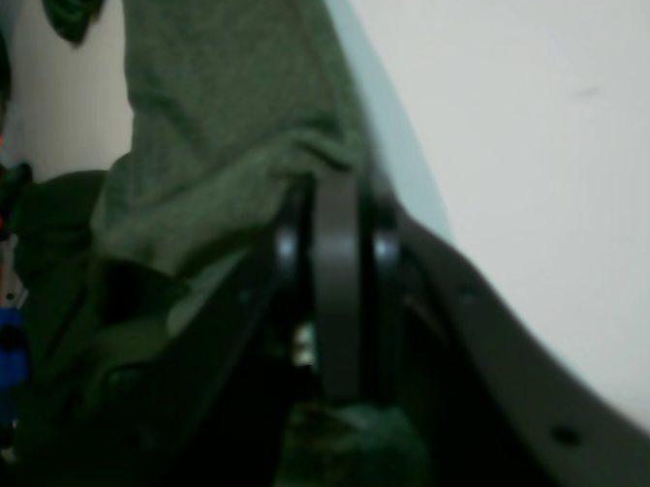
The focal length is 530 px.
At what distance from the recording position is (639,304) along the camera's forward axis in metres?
0.096

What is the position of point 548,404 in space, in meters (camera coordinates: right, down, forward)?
(0.026, 0.019, 0.060)

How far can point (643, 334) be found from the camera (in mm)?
96

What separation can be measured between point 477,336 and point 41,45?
0.543 meters

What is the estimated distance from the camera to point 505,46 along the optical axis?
0.117 m

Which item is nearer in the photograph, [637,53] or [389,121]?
[637,53]

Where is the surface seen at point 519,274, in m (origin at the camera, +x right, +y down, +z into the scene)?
(0.043, 0.007, 0.115)

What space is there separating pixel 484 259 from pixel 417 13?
0.066 metres

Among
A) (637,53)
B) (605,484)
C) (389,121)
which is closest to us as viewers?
(605,484)

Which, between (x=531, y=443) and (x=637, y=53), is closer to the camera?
(x=531, y=443)

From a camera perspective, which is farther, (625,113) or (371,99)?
(371,99)

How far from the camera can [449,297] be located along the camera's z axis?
0.081 m

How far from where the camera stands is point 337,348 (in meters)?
0.094

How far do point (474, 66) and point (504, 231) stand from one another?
4.0 centimetres

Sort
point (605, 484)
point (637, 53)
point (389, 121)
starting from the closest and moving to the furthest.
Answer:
1. point (605, 484)
2. point (637, 53)
3. point (389, 121)

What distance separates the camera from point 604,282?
101 millimetres

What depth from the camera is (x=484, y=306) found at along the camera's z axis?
0.079 meters

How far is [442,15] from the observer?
130mm

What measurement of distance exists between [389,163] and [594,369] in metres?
0.072

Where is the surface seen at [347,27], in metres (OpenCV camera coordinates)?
(0.007, -0.062, 0.154)

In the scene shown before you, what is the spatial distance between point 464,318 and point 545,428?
0.022 meters

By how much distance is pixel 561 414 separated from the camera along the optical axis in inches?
2.31
